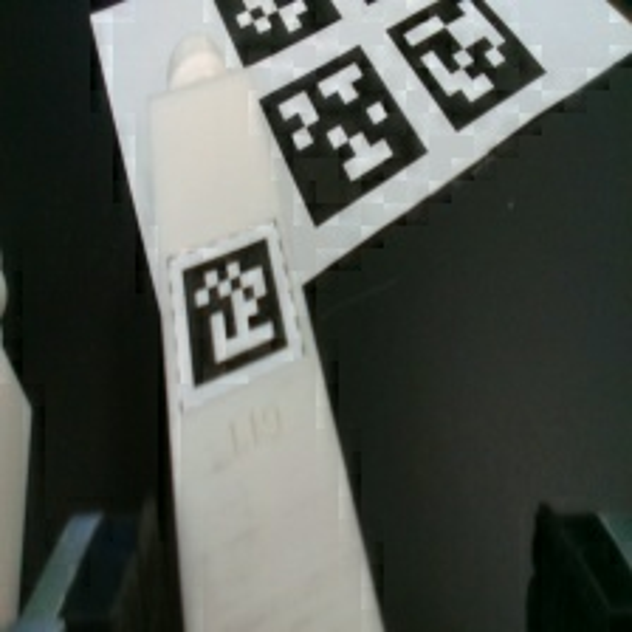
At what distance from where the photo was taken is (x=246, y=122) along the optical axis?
0.122 m

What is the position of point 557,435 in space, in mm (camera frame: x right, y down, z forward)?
(63, 19, 119)

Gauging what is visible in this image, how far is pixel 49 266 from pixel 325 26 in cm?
12.3

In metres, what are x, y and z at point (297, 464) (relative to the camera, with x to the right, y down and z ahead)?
(-0.004, 0.016, 0.082)

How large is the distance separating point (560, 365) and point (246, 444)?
0.306 feet

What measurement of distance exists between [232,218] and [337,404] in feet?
0.132

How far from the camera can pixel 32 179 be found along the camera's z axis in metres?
0.161

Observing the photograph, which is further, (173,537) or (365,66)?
(365,66)

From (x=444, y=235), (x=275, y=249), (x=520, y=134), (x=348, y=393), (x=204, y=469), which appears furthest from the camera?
(x=520, y=134)

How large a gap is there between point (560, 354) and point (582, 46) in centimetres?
10.4

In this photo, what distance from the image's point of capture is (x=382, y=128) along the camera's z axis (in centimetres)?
17.0

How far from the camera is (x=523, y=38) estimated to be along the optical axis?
0.636ft

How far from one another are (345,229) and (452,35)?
0.279 ft

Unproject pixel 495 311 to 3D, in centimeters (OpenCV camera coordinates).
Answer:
(5.3, 0.0, 13.5)

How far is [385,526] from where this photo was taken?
109 millimetres

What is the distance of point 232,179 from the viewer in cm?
11.4

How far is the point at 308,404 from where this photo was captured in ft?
0.284

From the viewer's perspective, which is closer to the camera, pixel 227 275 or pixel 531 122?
pixel 227 275

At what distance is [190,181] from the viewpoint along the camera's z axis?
0.113 meters

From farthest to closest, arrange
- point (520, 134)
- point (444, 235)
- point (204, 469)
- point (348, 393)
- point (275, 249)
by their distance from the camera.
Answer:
point (520, 134), point (444, 235), point (348, 393), point (275, 249), point (204, 469)

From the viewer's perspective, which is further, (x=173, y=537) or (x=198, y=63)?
(x=198, y=63)

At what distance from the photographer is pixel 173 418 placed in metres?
0.086

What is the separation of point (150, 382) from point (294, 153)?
0.070 m
